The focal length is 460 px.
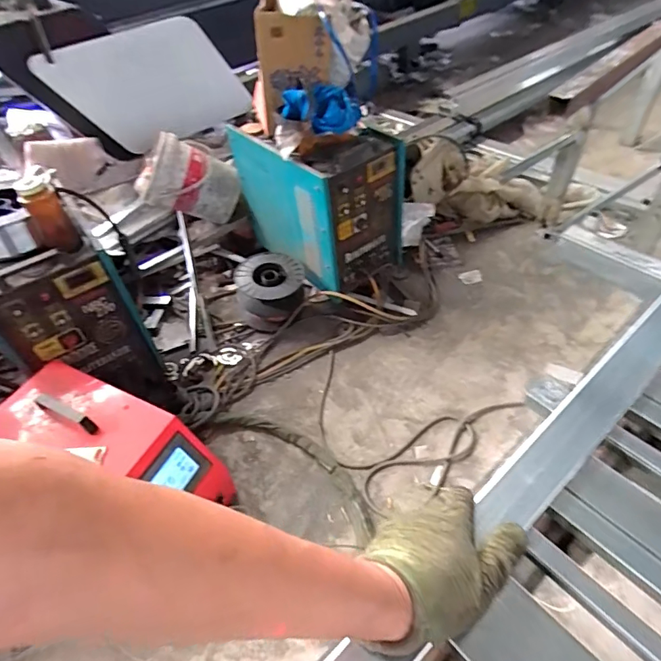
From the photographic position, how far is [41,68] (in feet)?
6.429

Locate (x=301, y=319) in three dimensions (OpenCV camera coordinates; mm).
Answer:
(-122, -48, 1903)

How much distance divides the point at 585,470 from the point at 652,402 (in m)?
0.133

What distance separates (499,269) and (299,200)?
0.941m

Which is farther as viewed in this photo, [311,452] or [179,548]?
[311,452]

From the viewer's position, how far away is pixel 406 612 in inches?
12.98

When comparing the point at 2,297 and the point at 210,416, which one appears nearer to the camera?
the point at 2,297

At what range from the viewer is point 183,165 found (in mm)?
1933

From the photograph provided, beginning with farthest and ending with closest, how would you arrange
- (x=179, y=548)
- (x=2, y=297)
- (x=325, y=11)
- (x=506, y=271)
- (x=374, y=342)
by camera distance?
(x=506, y=271) > (x=374, y=342) > (x=325, y=11) > (x=2, y=297) > (x=179, y=548)

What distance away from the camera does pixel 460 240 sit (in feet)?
6.973

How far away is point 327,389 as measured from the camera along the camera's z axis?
165.2 cm

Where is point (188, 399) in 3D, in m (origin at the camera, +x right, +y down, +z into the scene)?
(-0.491, 0.238, 1.583)

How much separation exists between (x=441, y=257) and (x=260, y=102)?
100.0cm

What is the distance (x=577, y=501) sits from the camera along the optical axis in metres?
0.449

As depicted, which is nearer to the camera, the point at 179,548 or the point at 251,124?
the point at 179,548

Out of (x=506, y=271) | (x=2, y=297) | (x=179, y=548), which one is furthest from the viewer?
(x=506, y=271)

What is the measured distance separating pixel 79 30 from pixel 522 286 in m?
1.985

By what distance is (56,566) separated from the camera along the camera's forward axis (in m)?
0.208

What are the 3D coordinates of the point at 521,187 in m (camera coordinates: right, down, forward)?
(0.895, -0.670, 2.141)

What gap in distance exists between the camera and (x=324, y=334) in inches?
71.04

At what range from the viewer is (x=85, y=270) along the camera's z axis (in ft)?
4.201

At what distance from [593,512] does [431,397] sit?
1144 mm

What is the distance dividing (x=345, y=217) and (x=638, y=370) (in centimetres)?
120.7
